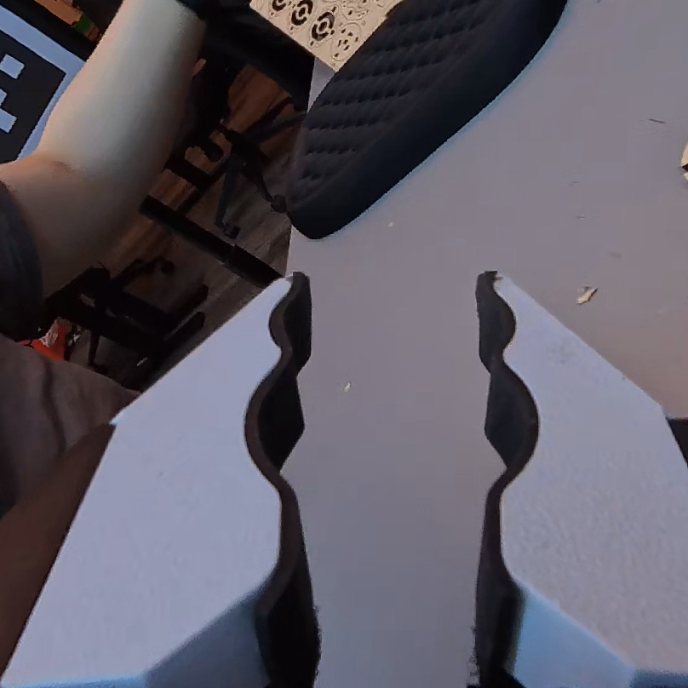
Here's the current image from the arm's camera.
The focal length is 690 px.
Input: What is the depth separation between the surface at (259, 559) and the surface at (468, 283), the farther of the two? (Unit: centimetres) Round it.
Output: approximately 17 centimetres
Input: Say the depth of the surface at (537, 32). (Unit: centimetres) Round it.
Output: approximately 27 centimetres
Input: Give me the depth of the surface at (128, 350). (Unit: centimetres) Round it.
Output: approximately 294 centimetres
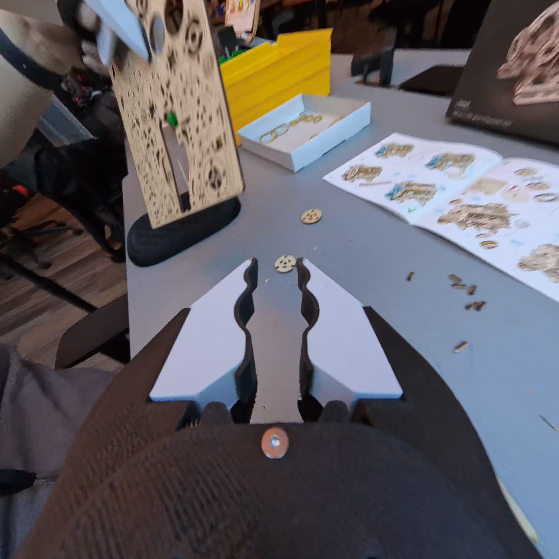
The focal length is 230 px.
Input: What is the depth separation between the surface at (469, 363) and the surface at (445, 284), the farther of the two? (Unit: centimetres) Round it.
Output: approximately 4 centimetres
Input: Say the depth of the surface at (558, 193). (Unit: centimetres) Round it.
Output: approximately 22 centimetres
Input: Give me the depth of the surface at (309, 38). (Unit: centimetres) Round it.
Output: approximately 50 centimetres
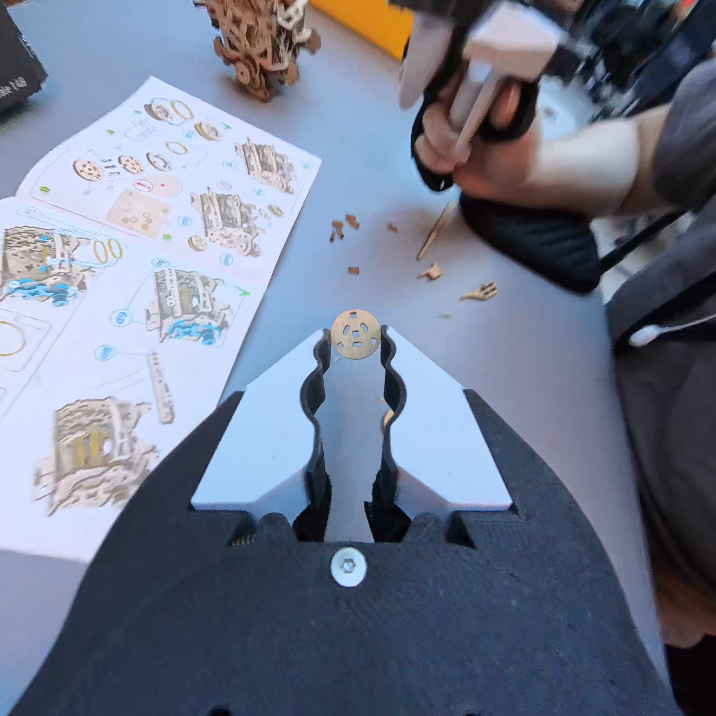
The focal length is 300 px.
Input: What is the depth separation between the surface at (325, 355) and the surface at (492, 298), the farther of the two? (Unit: centimetres) Round it.
Output: approximately 15 centimetres
Input: Say the depth of the surface at (532, 181). (Unit: centimetres) Round it.
Output: approximately 27 centimetres
Input: Give me the depth of the surface at (267, 440). (Unit: centimetres) Round it.
Output: approximately 8 centimetres
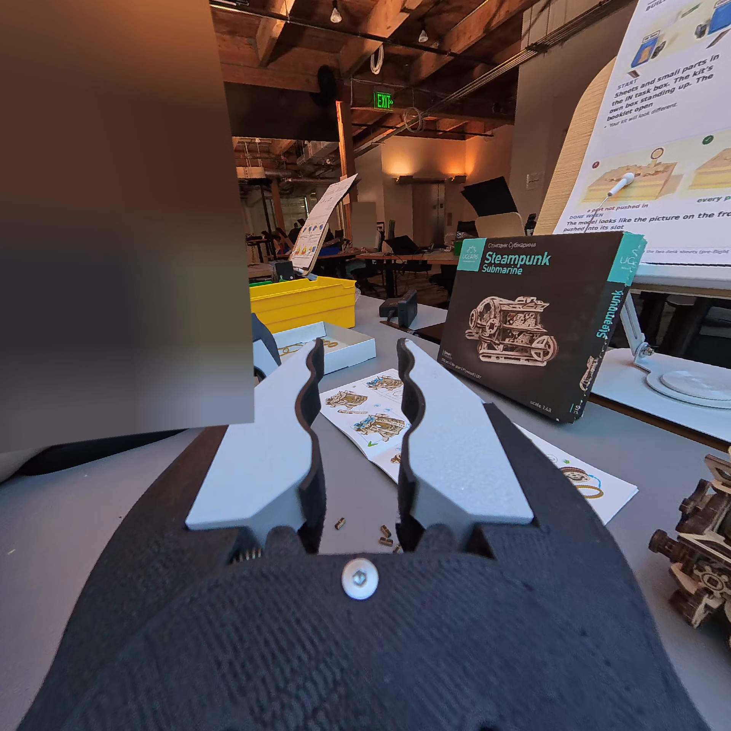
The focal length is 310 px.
Input: What is the depth separation between the surface at (162, 645) and the surface at (612, 130), the farther of the two? (Unit: centimetres) Round it.
Output: approximately 27 centimetres
Input: Say the depth of the surface at (568, 13). (Unit: centimetres) Round it.
Output: approximately 352 centimetres
Input: Give me the depth of the surface at (347, 73). (Unit: centimetres) Round it.
Output: approximately 448 centimetres
